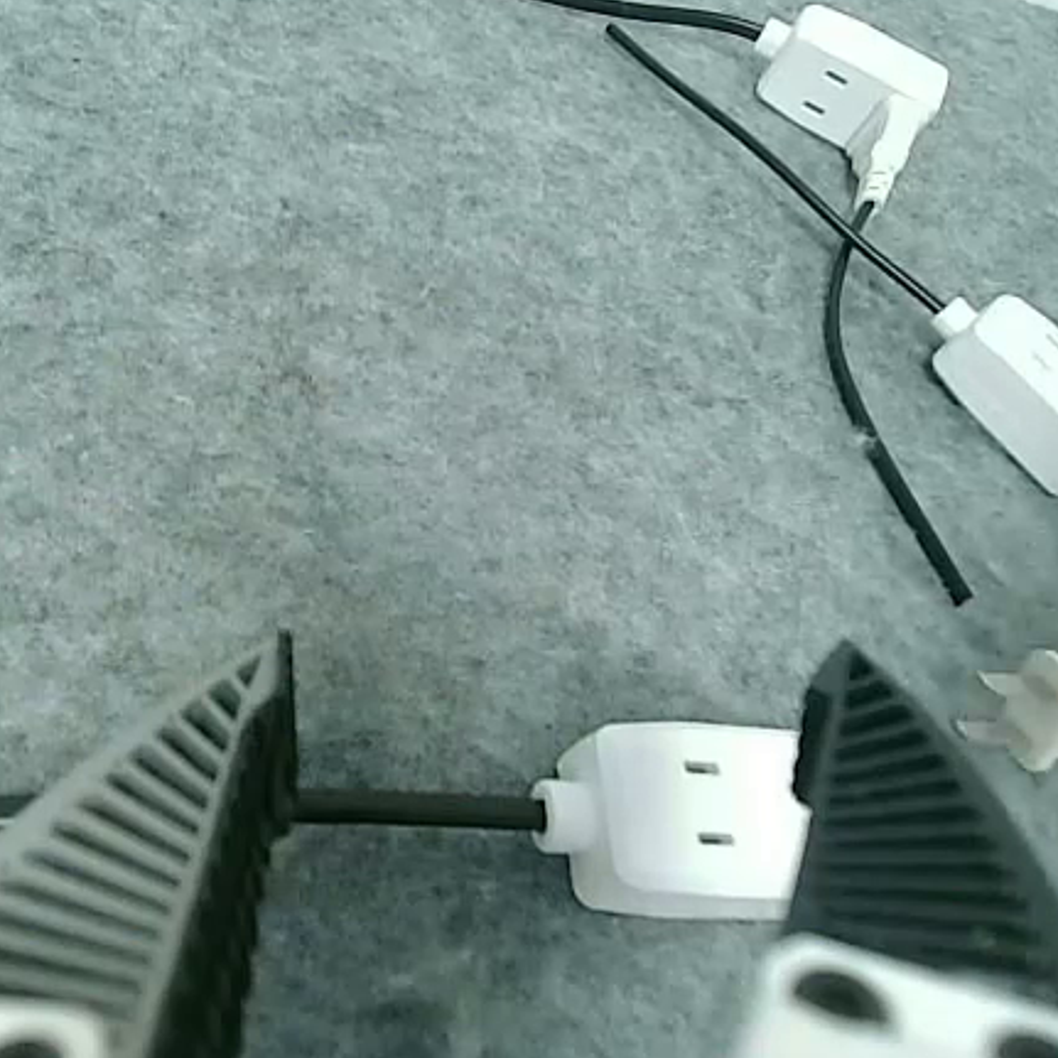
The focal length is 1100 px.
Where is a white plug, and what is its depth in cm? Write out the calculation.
Location: (676, 818)
Edges: (665, 917), (673, 723)
Size in pixels = sqrt((673 - 665)**2 + (917 - 723)**2) = 194 px
Actual size ~ 3.1 cm
Distance from the camera = focal length * actual size / size in pixels = 1100 * 3.1 / 194 = 17.6 cm
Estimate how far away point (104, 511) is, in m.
0.199
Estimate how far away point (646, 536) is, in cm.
23.6
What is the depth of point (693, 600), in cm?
23.1
